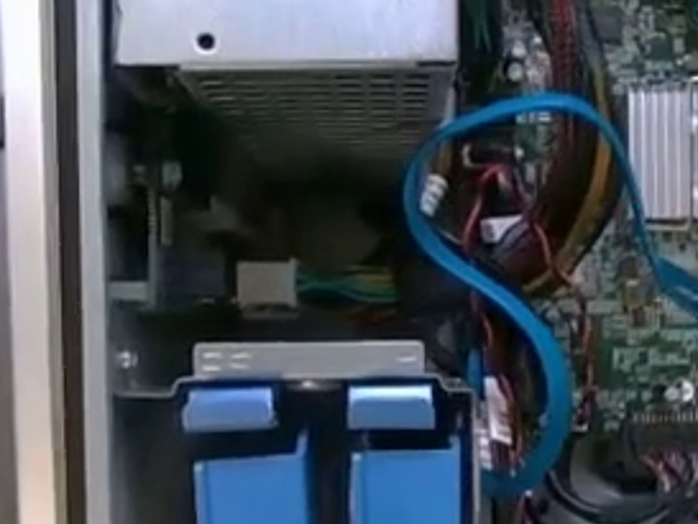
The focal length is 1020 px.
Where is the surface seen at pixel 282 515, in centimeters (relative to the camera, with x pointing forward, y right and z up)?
(19.1, -1.3, -4.8)

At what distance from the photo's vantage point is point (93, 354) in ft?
0.604

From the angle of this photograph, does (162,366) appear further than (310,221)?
No

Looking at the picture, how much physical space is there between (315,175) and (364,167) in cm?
2.0

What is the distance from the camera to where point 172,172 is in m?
0.216

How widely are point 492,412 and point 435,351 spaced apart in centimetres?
2.4

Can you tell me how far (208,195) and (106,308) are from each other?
5.0 centimetres

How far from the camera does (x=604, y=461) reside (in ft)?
1.070

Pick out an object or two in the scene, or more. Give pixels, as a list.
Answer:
- glossy blue cable (553, 371)

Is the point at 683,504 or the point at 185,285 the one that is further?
the point at 683,504

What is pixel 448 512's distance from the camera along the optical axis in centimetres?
19.0

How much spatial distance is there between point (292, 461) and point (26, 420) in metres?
0.185

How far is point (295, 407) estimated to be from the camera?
19.9cm

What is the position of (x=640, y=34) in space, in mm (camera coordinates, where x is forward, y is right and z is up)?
(333, 95, 73)

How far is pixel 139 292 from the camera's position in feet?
0.655

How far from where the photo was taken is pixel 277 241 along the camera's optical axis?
316mm

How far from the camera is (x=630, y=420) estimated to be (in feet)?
1.055

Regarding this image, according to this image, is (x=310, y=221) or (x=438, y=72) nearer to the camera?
(x=438, y=72)
